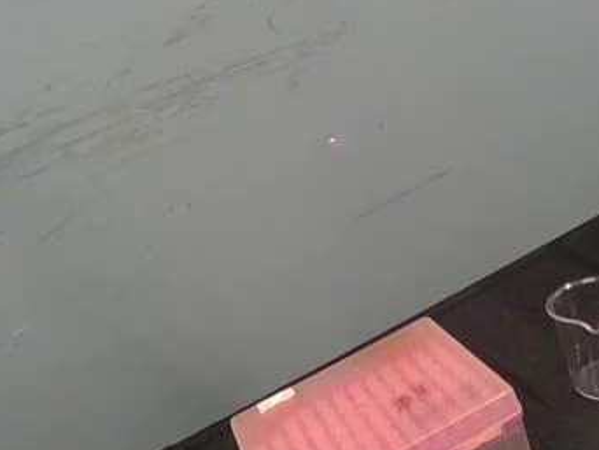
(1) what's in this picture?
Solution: A scuffed grey surface beside a black one, with a translucent pink-lidded box and part of a clear beaker along the lower right.
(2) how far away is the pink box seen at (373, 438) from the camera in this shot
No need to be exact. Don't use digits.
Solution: Twelve inches
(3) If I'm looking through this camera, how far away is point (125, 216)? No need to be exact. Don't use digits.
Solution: Twenty-five inches
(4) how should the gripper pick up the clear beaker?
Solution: Grip it gently around the sides and keep it upright, since it may be fragile.
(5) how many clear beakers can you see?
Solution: There is one, partly cut off by the edge of the photo.
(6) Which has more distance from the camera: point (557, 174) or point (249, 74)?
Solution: Point (557, 174)
